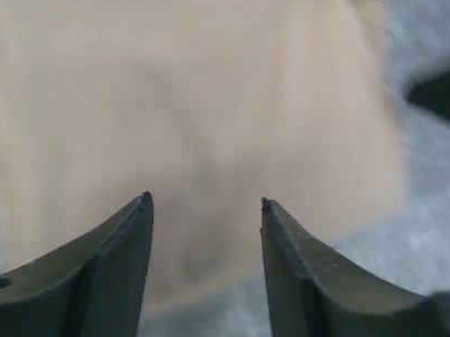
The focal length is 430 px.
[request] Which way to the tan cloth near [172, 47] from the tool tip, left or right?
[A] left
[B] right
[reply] [A]
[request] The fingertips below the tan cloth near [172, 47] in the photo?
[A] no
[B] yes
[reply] [B]
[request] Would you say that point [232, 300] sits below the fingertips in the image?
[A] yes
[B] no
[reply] [A]
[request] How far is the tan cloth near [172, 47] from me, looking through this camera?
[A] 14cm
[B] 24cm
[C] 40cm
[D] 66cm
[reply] [B]
